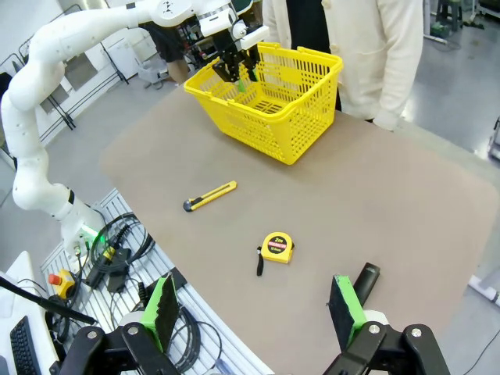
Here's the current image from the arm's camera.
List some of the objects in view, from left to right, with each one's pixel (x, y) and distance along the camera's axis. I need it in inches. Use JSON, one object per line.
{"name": "red emergency stop button", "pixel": [53, 279], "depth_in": 29.9}
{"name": "yellow utility knife", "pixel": [191, 205], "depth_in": 27.1}
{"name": "yellow tape measure", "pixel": [277, 247], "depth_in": 21.4}
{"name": "yellow plastic basket", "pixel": [305, 98], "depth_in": 20.8}

